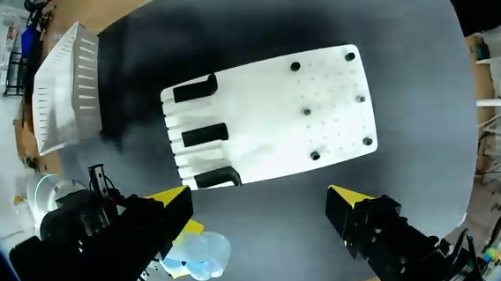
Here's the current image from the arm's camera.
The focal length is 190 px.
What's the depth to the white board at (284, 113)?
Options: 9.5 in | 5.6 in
9.5 in
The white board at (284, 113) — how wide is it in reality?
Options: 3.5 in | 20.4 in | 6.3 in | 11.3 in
6.3 in
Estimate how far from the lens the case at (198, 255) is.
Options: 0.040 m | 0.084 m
0.084 m
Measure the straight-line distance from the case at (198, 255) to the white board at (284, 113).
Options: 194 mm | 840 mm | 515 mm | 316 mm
194 mm
